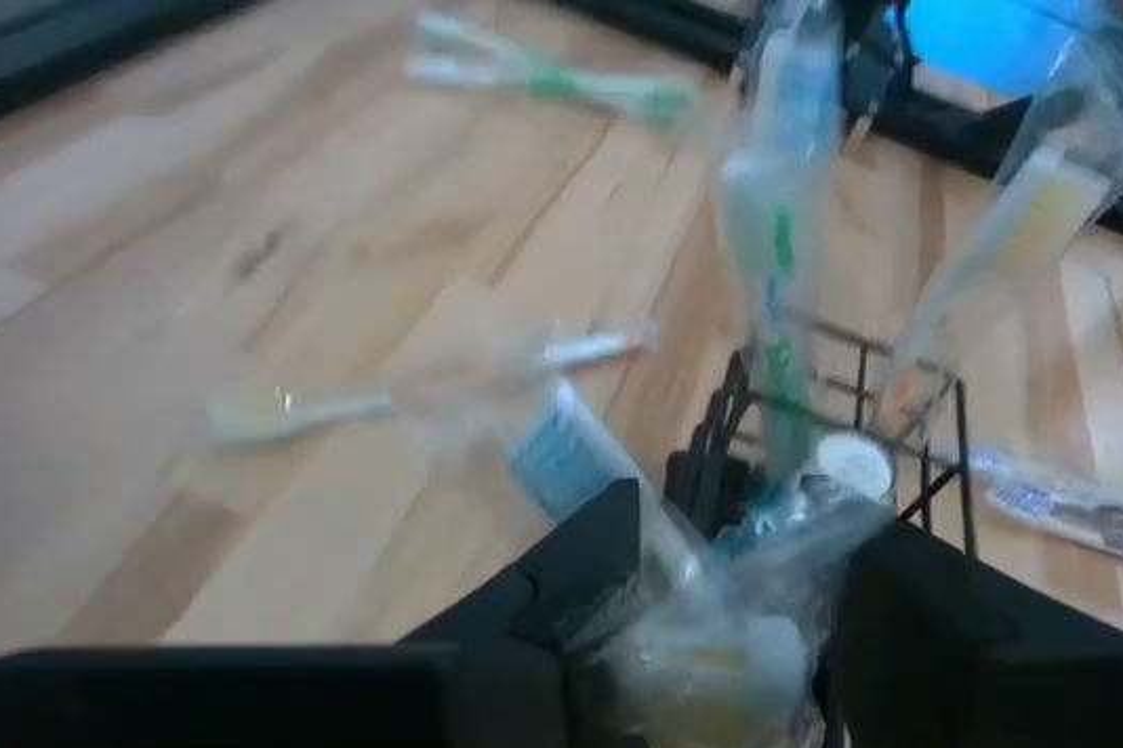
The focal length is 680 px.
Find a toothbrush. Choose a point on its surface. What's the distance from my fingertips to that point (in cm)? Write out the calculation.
Where the fingertips would meet: pixel (727, 503), depth ~ 11.0 cm
Toothbrush: pixel (251, 419), depth ~ 26.2 cm
Ahead = object depth - fingertip depth = 26.2 - 11.0 = 15.2 cm
Right of the fingertips ~ -17.0 cm
Down from the fingertips ~ -0.6 cm
Total distance = sqrt(ahead**2 + right**2 + down**2) = sqrt(15.2**2 + (-17.0)**2 + (-0.6)**2) = 22.8 cm
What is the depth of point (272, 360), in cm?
28.1
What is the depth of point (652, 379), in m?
0.328
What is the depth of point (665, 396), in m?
0.324
